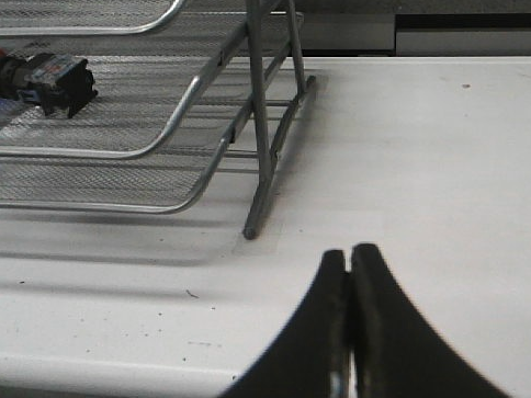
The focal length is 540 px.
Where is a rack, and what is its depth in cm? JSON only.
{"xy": [256, 77], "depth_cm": 41.1}
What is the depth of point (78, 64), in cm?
35.7
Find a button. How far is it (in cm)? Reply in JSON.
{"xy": [47, 82], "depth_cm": 34.3}
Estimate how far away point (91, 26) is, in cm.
31.4
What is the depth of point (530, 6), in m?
0.625
